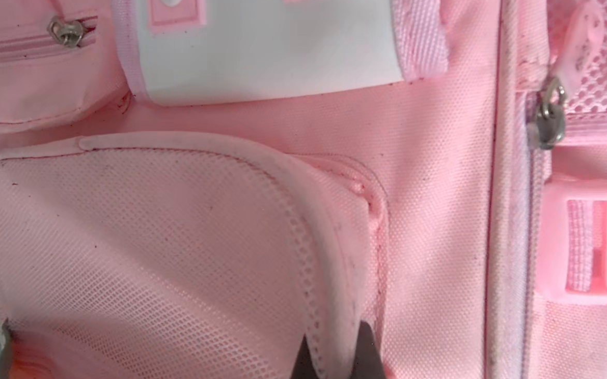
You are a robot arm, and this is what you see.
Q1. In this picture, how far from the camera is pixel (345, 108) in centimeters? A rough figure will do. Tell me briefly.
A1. Close to 11 centimeters.

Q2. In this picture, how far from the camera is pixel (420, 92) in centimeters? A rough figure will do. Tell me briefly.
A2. Close to 10 centimeters.

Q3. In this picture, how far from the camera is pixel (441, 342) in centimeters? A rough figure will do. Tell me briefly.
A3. Close to 12 centimeters.

